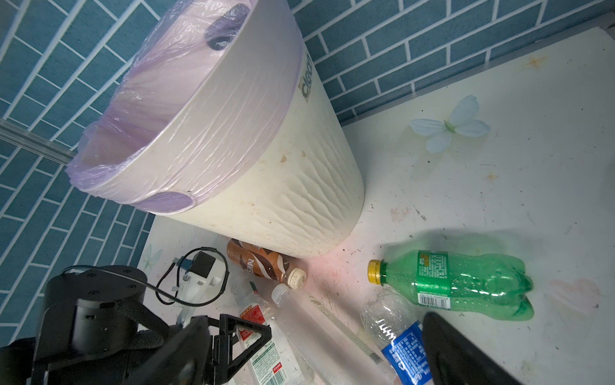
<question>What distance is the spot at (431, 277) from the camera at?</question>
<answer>9.6 inches.</answer>
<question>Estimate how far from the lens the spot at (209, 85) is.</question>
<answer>5.2 inches.</answer>
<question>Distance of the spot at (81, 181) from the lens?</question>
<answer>6.4 inches.</answer>
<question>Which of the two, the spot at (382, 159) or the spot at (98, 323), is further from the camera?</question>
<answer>The spot at (382, 159).</answer>
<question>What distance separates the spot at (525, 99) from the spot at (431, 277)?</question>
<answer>12.0 inches.</answer>
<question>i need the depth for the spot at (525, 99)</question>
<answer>12.9 inches.</answer>
